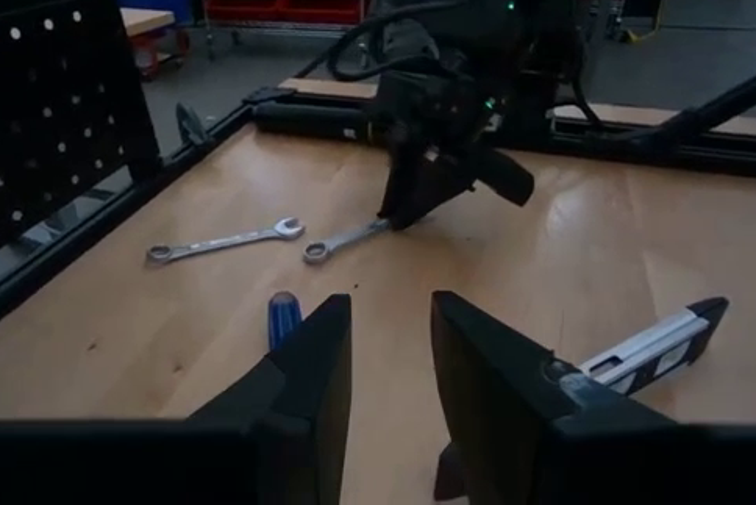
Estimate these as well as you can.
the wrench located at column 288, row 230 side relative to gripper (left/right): Left.
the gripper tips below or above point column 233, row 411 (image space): Above.
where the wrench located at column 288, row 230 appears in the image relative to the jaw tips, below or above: Above.
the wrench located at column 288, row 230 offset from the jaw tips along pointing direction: 0.344 metres.
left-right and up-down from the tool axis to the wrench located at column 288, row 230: Left by 0.062 metres, then down by 0.107 metres.
